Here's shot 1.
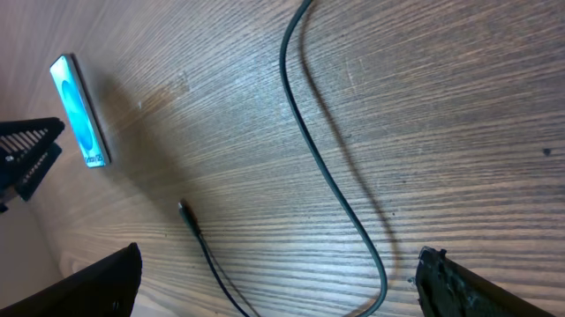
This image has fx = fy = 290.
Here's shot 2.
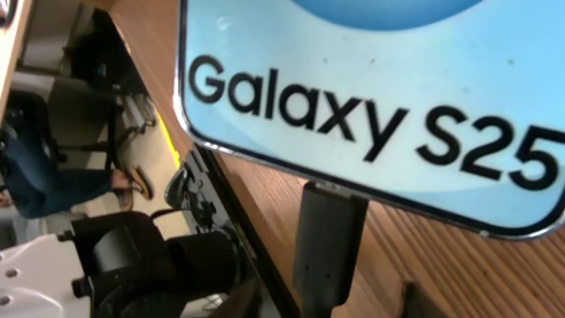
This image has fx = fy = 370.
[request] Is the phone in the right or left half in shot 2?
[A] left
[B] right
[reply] B
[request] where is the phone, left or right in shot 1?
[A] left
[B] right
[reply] A
